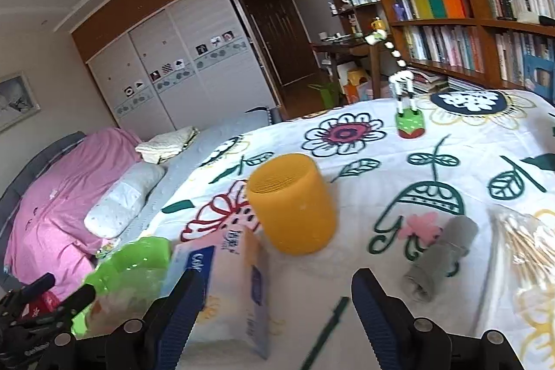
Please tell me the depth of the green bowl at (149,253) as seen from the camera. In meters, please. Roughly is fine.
The green bowl at (149,253) sits about 0.32 m away.

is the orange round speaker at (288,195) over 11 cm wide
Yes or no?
No

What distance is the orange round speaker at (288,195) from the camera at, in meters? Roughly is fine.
Maybe 0.21 m.

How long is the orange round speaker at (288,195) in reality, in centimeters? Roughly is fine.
10 cm or so.

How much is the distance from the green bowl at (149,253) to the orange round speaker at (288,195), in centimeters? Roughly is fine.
About 23 cm.

